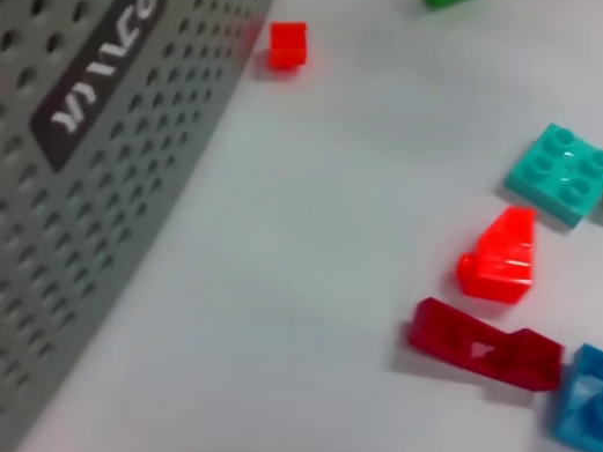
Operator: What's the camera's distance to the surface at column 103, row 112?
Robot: Approx. 175 mm
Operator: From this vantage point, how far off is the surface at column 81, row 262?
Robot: Approx. 196 mm
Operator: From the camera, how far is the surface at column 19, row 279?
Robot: Approx. 168 mm
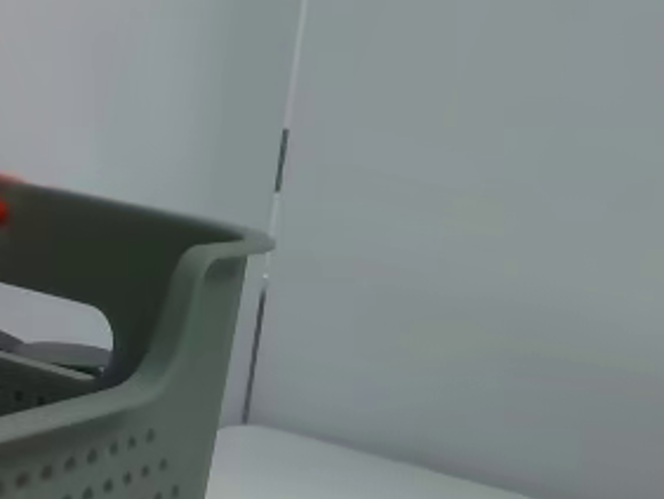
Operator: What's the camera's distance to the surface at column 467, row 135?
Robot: Approx. 939 mm
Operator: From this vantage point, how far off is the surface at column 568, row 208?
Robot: Approx. 918 mm
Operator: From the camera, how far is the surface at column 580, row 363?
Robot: Approx. 920 mm
